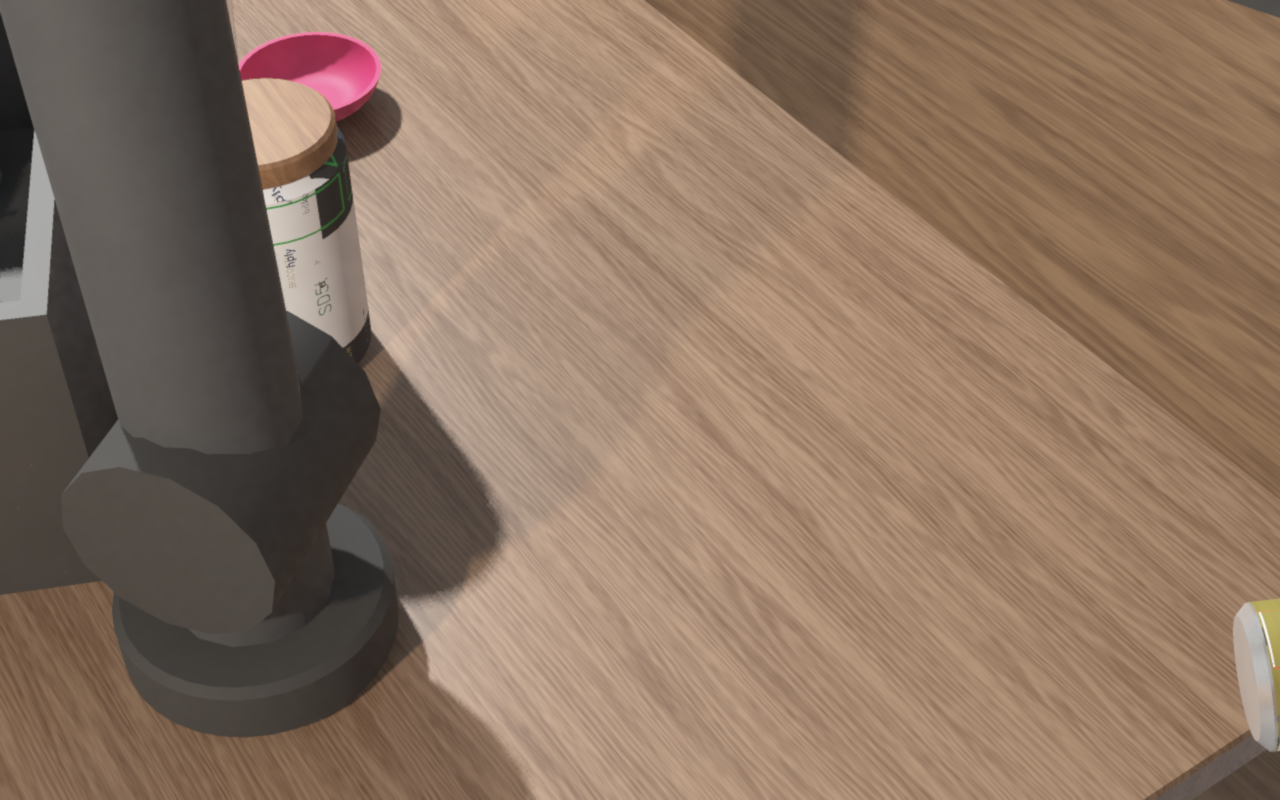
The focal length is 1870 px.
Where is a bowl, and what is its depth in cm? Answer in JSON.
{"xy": [319, 67], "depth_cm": 122.0}
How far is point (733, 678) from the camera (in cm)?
86.8
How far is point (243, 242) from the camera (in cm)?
70.3
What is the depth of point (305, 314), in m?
0.966
